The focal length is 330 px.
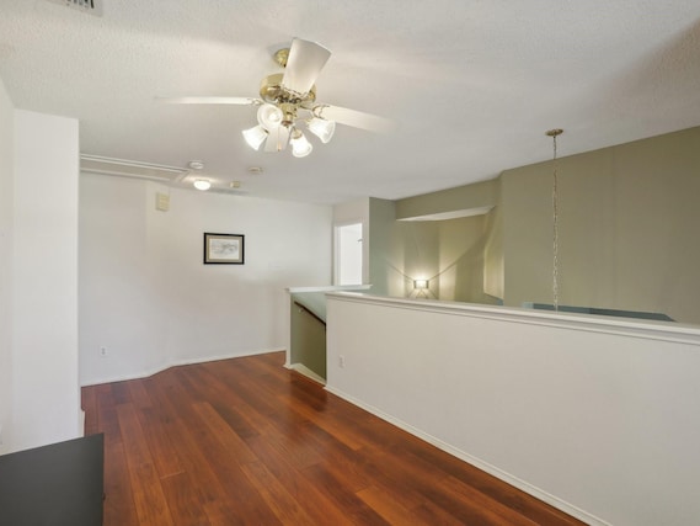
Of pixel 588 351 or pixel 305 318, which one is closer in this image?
pixel 588 351

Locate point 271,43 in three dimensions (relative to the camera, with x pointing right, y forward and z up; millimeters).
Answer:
(-376, 1556, 1033)

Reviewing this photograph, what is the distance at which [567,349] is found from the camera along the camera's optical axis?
1914 mm

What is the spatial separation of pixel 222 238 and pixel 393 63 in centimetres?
376

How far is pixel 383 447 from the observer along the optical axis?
8.26 feet

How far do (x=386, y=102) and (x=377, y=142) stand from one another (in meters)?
0.70

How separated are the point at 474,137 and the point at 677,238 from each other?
1.74m

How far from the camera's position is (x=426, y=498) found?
1.97 metres

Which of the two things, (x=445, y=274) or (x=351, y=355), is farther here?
(x=445, y=274)

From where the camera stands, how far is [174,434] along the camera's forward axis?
2.64 metres

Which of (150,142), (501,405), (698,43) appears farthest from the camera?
(150,142)

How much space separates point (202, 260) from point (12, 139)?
264 centimetres

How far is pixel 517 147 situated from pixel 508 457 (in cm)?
247

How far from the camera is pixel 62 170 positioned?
2.31m

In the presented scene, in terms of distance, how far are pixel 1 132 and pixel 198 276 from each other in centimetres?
290

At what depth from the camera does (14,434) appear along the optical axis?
2.09 meters

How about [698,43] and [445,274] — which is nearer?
[698,43]

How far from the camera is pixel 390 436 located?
106 inches

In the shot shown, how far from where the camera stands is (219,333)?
4.76 meters

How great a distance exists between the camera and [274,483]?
208cm

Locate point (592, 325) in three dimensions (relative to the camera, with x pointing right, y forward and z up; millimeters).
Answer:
(1274, 1813, -332)

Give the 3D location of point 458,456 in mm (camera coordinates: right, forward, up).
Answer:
(765, 2409, -1379)

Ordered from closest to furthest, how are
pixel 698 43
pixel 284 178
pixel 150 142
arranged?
pixel 698 43, pixel 150 142, pixel 284 178
